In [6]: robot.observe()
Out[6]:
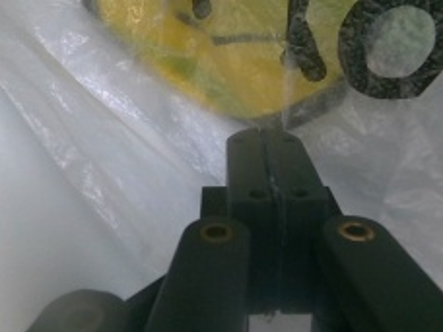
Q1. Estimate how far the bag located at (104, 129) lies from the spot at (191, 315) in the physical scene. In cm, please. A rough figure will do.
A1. Somewhere around 9 centimetres.

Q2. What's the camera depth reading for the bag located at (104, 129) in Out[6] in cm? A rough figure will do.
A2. About 14 centimetres from the camera.

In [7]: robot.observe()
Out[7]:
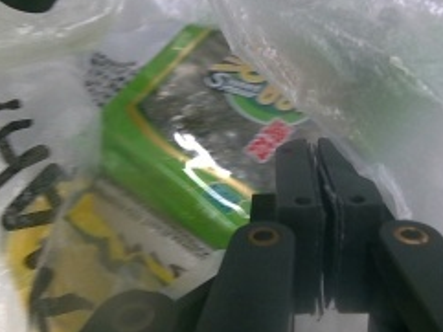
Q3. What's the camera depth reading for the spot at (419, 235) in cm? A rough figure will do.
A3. It's 7 centimetres away.

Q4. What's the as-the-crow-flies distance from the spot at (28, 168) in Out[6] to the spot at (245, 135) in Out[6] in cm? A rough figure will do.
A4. My estimate is 7 centimetres.

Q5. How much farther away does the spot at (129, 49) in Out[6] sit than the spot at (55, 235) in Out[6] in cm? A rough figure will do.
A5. By about 2 centimetres.

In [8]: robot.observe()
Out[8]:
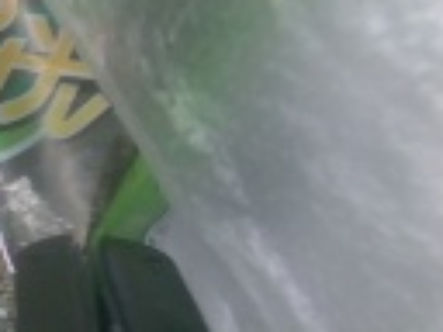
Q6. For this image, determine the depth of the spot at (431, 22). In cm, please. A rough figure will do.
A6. Depth: 13 centimetres.

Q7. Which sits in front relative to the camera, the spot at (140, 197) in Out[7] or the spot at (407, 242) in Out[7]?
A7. Closer: the spot at (407, 242) in Out[7]

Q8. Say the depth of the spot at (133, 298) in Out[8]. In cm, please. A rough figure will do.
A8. 8 centimetres.

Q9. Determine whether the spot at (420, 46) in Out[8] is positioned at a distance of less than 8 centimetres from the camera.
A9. no

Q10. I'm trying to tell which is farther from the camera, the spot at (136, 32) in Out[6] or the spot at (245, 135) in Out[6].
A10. The spot at (136, 32) in Out[6] sits farther back.

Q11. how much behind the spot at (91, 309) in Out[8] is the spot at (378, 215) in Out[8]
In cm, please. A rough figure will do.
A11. About 5 centimetres.

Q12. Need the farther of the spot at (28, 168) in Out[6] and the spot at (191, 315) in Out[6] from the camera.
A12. The spot at (28, 168) in Out[6] is further.

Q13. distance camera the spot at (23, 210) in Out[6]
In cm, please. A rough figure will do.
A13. That's 13 centimetres.

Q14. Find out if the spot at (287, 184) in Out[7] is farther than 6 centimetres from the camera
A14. yes

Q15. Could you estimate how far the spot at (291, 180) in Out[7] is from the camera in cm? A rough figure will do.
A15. 8 centimetres from the camera.

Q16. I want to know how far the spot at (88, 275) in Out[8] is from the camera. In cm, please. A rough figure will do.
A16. The depth is 9 centimetres.

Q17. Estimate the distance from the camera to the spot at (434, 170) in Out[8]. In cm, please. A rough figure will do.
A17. Around 13 centimetres.

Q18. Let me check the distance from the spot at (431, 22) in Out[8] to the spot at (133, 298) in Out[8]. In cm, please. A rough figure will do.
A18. Somewhere around 7 centimetres.

